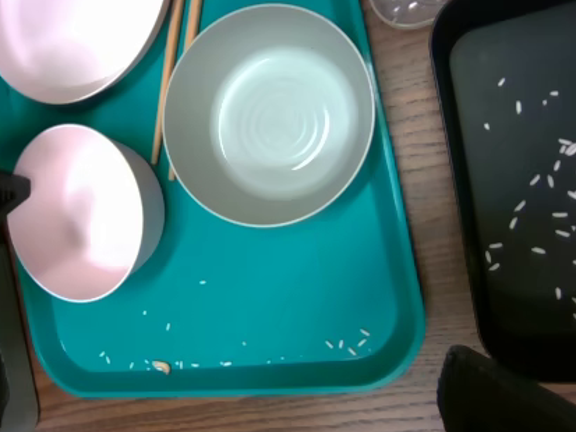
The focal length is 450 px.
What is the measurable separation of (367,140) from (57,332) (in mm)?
293

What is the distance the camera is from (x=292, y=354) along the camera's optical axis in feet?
0.990

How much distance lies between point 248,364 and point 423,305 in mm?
123

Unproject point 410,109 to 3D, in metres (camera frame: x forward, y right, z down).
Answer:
(0.268, 0.068, -0.061)

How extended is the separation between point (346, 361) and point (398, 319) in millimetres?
42

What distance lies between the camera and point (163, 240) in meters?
0.319

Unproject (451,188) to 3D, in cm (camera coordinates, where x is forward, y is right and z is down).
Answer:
(26.7, 8.9, -1.5)

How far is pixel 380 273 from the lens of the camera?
11.05 inches

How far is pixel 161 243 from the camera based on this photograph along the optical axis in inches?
12.59

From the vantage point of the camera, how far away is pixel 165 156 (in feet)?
1.025

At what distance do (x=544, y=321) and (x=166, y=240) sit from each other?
23.1 centimetres

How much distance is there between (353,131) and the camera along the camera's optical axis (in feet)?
0.880

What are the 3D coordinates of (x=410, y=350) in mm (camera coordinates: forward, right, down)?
(266, 67, 75)

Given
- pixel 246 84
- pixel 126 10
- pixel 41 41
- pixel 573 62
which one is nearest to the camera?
pixel 573 62

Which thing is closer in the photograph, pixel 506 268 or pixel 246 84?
pixel 506 268

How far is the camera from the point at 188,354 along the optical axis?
0.323 meters

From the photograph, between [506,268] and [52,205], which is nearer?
[506,268]

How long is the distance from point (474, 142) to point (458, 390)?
0.634ft

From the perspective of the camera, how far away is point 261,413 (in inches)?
12.41

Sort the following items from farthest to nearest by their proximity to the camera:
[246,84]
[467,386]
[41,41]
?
[41,41] → [246,84] → [467,386]

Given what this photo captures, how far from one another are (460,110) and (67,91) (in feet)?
0.881

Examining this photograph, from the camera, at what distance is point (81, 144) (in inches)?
12.13

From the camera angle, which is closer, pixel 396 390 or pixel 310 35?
pixel 310 35
